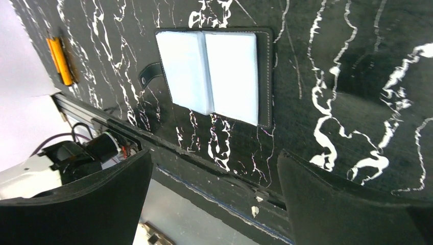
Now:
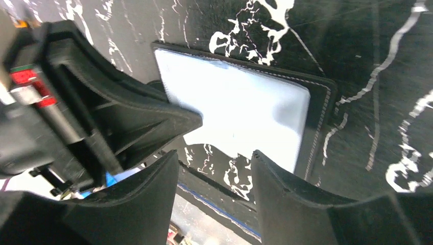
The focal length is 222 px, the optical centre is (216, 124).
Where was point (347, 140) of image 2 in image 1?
[282, 75]
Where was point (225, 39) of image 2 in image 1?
[198, 16]
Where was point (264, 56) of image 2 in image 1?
[222, 22]
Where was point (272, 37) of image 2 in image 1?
[225, 6]
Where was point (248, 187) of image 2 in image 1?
[227, 153]
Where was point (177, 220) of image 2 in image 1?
[171, 229]
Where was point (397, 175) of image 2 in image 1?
[317, 96]
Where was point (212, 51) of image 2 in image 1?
[191, 27]
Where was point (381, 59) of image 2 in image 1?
[284, 6]
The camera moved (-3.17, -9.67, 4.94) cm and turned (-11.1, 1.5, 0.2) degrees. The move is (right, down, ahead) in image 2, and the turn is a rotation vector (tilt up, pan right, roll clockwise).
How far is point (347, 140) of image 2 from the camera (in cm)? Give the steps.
Same point in image 1: (282, 75)
Lens distortion: small
With the camera's turn undone = (282, 75) rotated by (11.1, -1.5, -0.2) degrees = (280, 28)
Shift in y = 28 - 140 = -112 px
Pixels from centre = 28 - 124 = -96 px
Depth = (focal length * move down - pixels from centre * move ahead) / shift = (222 * (-9.67) - (-96) * 4.94) / (-112) = (-2146.74 - (-474.24)) / (-112) = -1672.5 / (-112) = 14.9 cm
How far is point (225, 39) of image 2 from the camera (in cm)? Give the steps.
Same point in image 1: (198, 16)
Lens distortion: small
With the camera's turn undone = (198, 16) rotated by (11.1, -1.5, -0.2) degrees = (189, -44)
Shift in y = -44 - 39 = -83 px
Pixels from centre = -44 - 124 = -168 px
Depth = (focal length * move down - pixels from centre * move ahead) / shift = (222 * (-9.67) - (-168) * 4.94) / (-83) = (-2146.74 - (-829.92)) / (-83) = -1316.82 / (-83) = 15.9 cm
